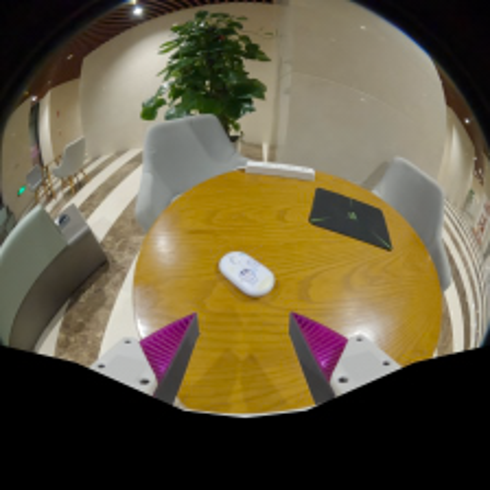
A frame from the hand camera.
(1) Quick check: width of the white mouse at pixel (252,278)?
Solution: 5.1 centimetres
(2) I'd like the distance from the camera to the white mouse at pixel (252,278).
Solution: Estimated at 30.4 centimetres.
